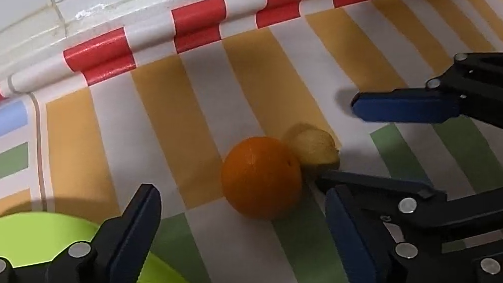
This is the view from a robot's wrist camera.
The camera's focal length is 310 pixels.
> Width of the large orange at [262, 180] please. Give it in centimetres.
3.8
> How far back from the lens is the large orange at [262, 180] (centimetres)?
13.4
